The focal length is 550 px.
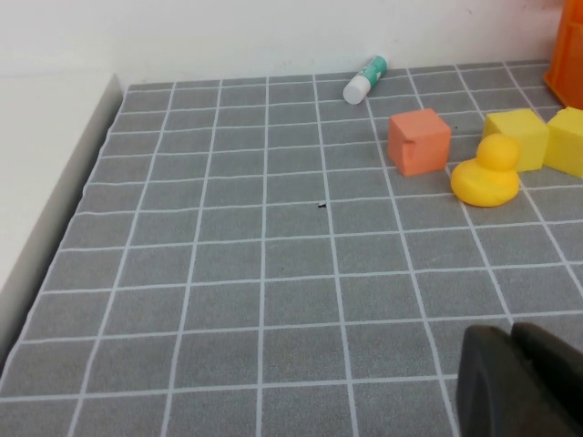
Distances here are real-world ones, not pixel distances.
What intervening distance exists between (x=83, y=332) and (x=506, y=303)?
0.26 m

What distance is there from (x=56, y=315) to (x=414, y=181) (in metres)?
0.28

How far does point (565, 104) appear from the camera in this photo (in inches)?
19.61

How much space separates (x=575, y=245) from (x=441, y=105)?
0.20m

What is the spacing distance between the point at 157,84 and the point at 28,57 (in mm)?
135

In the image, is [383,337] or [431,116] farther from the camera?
[431,116]

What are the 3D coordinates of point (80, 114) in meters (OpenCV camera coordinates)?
(-0.200, -0.108, 0.534)

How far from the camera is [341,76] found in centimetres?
58.4

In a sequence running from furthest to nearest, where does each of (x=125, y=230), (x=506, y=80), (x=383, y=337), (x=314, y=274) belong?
1. (x=506, y=80)
2. (x=125, y=230)
3. (x=314, y=274)
4. (x=383, y=337)

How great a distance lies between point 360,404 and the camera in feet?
0.96

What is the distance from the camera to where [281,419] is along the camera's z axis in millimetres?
291

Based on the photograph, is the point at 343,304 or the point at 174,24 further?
the point at 174,24

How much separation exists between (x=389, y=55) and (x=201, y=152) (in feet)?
0.76

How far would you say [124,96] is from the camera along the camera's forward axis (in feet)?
1.98

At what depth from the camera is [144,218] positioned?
0.43 meters

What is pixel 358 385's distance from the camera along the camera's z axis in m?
0.30

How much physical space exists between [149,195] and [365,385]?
0.797 ft

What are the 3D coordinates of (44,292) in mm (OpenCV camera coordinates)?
(-165, 45, 376)

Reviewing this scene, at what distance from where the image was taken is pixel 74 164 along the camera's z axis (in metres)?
0.48

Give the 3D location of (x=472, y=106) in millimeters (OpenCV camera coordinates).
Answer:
(172, -112, 518)

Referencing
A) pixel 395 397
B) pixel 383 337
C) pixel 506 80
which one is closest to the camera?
pixel 395 397

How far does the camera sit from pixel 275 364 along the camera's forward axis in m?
0.32

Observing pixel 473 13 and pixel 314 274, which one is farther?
pixel 473 13
